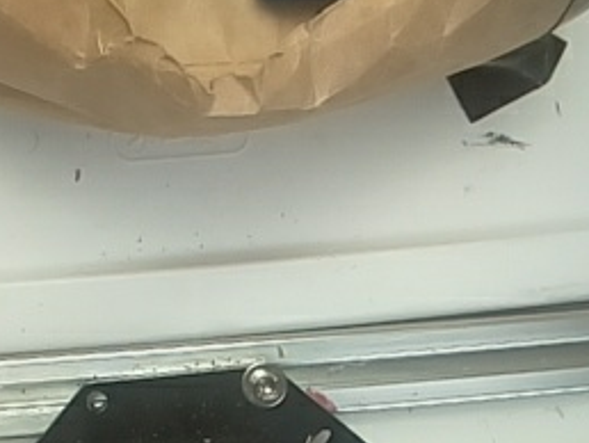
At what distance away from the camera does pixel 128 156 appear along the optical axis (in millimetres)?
291

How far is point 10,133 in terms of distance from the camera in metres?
0.283

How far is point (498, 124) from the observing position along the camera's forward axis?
0.320 meters

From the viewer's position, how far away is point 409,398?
0.307 meters

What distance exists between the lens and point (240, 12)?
0.938ft

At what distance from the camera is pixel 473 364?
0.313m

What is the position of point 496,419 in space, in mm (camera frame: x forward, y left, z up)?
(315, -80, -78)

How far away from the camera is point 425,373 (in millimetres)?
309

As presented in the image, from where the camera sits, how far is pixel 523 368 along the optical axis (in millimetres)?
318
